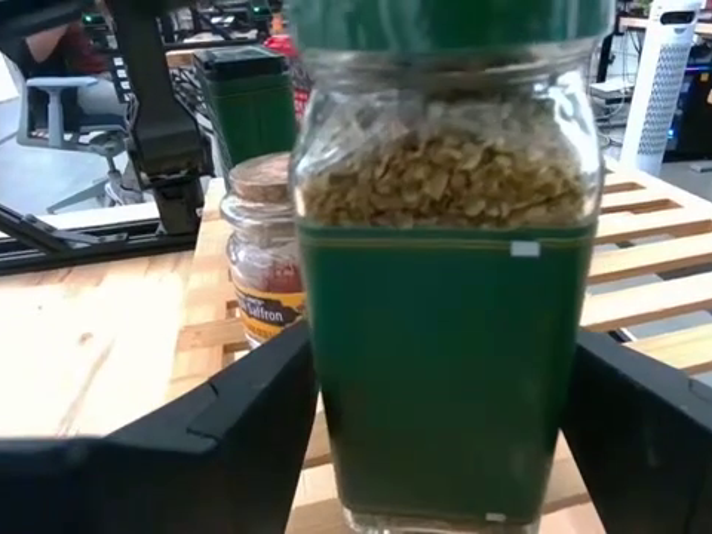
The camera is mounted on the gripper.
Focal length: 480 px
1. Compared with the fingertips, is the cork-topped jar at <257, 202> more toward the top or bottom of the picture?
top
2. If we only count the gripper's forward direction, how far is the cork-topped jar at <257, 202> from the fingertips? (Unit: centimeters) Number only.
3.6
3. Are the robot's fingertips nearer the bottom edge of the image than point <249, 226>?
yes
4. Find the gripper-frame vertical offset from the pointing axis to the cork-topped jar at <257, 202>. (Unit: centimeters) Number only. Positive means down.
-2.5
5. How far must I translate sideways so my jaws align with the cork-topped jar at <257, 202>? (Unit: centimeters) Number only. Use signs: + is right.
-4.6
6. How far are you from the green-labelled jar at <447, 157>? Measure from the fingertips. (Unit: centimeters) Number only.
5.5
